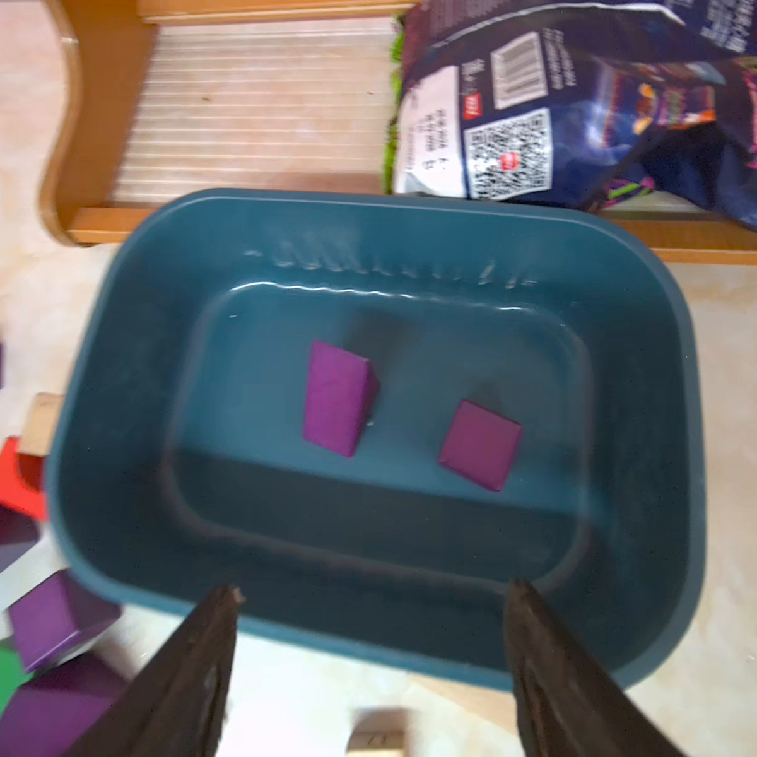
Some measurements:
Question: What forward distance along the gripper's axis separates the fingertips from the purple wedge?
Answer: ~11.1 cm

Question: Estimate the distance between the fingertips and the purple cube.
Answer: ~10.6 cm

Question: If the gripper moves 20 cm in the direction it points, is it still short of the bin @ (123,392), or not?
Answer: no

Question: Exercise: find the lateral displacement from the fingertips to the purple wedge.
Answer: left 1.5 cm

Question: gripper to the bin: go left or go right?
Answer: left

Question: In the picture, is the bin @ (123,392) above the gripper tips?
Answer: yes

